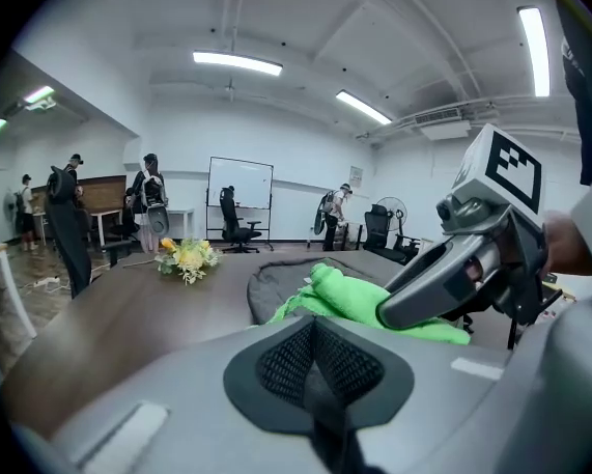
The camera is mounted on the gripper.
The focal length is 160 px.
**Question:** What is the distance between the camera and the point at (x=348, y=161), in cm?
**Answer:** about 370.8cm

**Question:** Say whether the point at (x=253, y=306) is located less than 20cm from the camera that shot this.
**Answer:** no

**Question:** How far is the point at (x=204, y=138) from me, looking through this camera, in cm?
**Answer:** about 256.5cm

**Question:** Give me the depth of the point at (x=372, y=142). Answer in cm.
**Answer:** about 371.2cm

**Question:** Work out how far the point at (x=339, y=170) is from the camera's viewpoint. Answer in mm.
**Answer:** about 3689mm

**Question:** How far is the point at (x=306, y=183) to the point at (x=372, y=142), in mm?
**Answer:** about 2391mm

